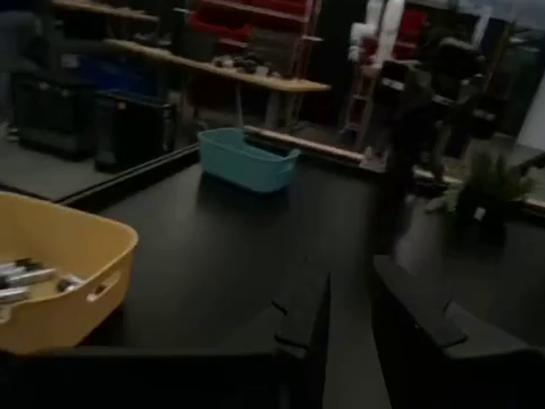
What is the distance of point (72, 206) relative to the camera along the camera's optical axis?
1.424ft

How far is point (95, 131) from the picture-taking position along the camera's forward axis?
8.577 ft

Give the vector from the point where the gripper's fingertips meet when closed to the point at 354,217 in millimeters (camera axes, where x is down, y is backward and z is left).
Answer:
(0, -432, -102)

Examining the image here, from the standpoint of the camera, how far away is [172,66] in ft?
10.866

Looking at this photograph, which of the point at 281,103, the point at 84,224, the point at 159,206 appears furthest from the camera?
the point at 281,103

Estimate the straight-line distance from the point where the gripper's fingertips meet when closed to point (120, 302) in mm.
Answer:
264

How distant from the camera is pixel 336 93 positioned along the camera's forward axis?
3.478m

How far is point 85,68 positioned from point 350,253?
3.397 meters

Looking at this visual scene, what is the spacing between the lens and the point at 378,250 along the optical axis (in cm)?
45.9

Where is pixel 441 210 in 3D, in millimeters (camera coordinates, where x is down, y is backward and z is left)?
(11, -617, -295)

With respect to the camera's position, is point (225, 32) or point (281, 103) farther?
point (225, 32)

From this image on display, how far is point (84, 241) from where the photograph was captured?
0.328m

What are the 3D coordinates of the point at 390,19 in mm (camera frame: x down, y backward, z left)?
(-1220, -2361, -777)

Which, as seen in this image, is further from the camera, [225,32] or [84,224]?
[225,32]

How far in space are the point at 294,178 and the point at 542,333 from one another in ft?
1.381

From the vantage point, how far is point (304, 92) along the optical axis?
2.780m

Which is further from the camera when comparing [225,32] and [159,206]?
[225,32]

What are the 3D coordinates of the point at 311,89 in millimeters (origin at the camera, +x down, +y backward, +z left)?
(-891, -2835, -308)

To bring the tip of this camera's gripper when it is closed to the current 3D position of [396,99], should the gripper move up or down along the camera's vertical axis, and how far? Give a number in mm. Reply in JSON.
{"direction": "up", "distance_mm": 178}

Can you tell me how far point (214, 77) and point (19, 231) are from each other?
3.228 m

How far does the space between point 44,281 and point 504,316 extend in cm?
44.5

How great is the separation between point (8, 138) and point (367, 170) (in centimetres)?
300.6

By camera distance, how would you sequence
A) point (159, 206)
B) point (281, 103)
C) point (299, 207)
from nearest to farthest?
point (159, 206)
point (299, 207)
point (281, 103)

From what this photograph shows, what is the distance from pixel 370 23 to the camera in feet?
8.061

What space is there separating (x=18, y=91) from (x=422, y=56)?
2.877 m

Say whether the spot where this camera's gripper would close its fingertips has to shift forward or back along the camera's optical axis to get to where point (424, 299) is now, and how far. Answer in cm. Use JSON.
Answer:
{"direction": "back", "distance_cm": 3.5}

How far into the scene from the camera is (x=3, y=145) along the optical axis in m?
2.710
